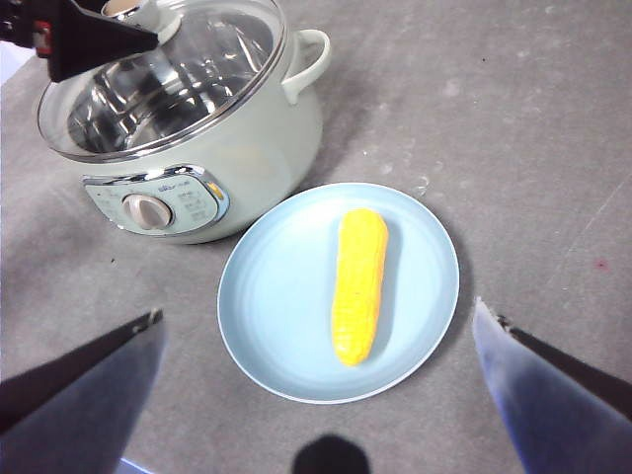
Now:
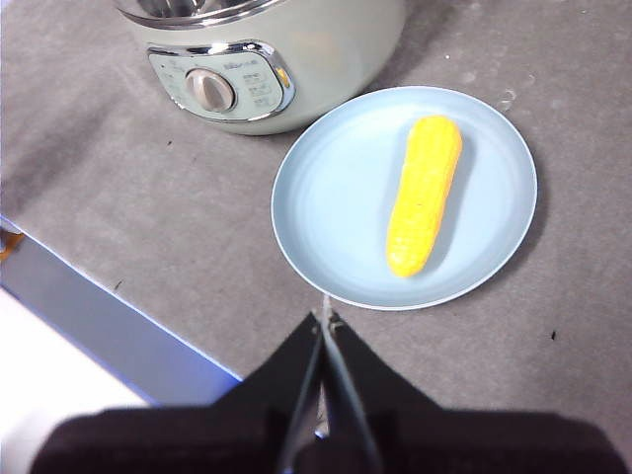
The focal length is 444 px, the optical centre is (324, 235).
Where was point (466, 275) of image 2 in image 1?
[410, 354]
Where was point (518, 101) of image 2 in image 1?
[432, 185]
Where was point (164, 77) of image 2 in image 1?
[101, 203]
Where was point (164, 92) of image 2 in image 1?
[103, 215]
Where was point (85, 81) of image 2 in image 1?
[24, 208]
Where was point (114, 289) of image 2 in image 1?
hidden
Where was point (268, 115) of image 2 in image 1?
[205, 225]
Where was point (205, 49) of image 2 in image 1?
[142, 176]
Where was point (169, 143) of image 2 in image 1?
[112, 261]
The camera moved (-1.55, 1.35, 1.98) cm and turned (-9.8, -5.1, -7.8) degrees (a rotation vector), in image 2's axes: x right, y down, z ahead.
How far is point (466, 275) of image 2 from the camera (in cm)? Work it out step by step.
In image 1: (410, 354)
Lens distortion: small
With the camera's turn undone = (410, 354) rotated by (9.8, 5.1, 7.8) degrees = (436, 290)
Shift in x = 436 - 466 = -30 px
Pixels from centre = 436 - 324 = 112 px
Depth = (focal length · move right - pixels from centre · move ahead) / shift = (444 · (-1.55) - 112 · 1.98) / (-30) = (-688.2 - 221.76) / (-30) = -909.96 / (-30) = 30.3 cm
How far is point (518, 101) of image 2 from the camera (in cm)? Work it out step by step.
In image 1: (432, 185)
Lens distortion: small
With the camera's turn undone = (432, 185) rotated by (9.8, 5.1, 7.8) degrees = (491, 123)
Shift in x = 491 - 518 = -27 px
Pixels from centre = 491 - 324 = 167 px
Depth = (focal length · move right - pixels from centre · move ahead) / shift = (444 · (-1.55) - 167 · 1.98) / (-27) = (-688.2 - 330.66) / (-27) = -1018.86 / (-27) = 37.7 cm
